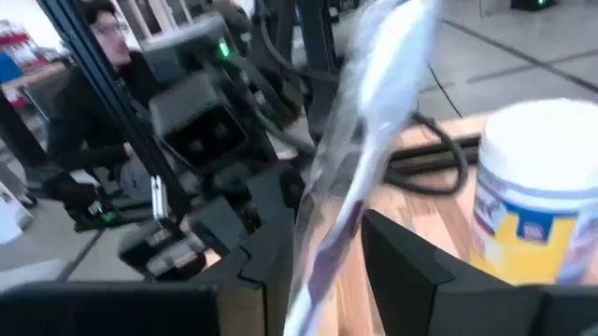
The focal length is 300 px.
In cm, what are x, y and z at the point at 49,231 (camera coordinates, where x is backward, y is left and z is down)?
(-241.3, 199.9, 50.4)

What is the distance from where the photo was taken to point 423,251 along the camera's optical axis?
0.235 feet

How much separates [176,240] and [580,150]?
31.3 centimetres

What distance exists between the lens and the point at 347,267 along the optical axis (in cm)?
45.1

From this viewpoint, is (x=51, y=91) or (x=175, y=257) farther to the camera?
(x=51, y=91)

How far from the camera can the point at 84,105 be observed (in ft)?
3.962

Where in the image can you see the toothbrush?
[326,252]

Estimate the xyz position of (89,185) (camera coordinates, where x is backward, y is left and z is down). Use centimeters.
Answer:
(-68.2, 47.5, 3.6)

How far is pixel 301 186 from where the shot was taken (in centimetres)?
19.5

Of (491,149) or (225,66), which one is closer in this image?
(225,66)

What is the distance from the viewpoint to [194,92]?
18.2cm

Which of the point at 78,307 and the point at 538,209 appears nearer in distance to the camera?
the point at 78,307

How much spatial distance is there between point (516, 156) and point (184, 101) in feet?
0.866

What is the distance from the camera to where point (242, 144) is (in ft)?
0.664

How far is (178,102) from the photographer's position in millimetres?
182

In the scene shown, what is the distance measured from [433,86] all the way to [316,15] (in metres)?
2.814

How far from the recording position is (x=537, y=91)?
2.344 meters

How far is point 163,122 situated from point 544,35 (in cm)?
420.5
